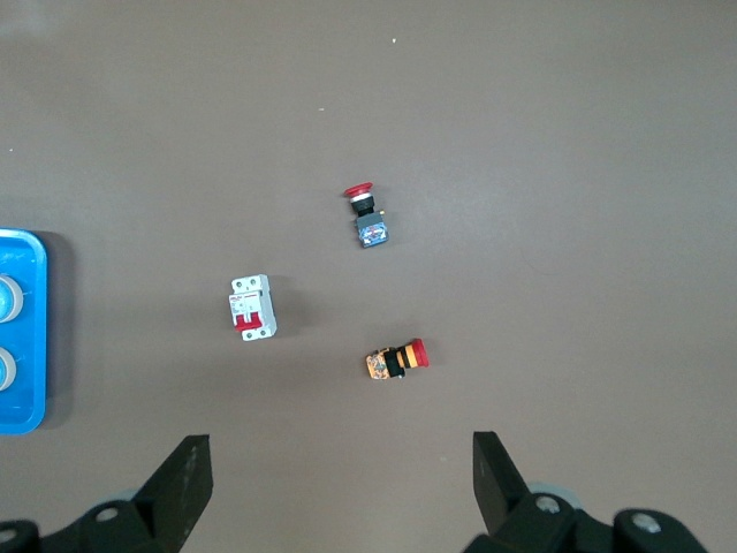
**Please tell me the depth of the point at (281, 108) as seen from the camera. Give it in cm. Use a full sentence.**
Seen from the camera, the point at (281, 108) lies at a depth of 57.4 cm.

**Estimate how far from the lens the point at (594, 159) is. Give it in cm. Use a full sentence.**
The distance from the camera to the point at (594, 159) comes out to 58.3 cm.

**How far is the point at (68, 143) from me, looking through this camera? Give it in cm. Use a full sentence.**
Along the camera's viewing axis, the point at (68, 143) is 57.3 cm out.

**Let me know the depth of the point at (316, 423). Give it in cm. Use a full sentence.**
In this image, the depth of the point at (316, 423) is roughly 60.2 cm.

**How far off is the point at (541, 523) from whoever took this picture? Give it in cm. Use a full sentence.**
The point at (541, 523) appears at a camera distance of 9.7 cm.

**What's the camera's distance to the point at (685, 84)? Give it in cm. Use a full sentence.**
From where the picture was taken, the point at (685, 84) is about 57.8 cm away.

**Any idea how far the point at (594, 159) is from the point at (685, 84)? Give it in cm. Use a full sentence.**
The distance separating the point at (594, 159) and the point at (685, 84) is roughly 15.2 cm.

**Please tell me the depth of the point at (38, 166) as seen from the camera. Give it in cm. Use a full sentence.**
The distance from the camera to the point at (38, 166) comes out to 57.4 cm.

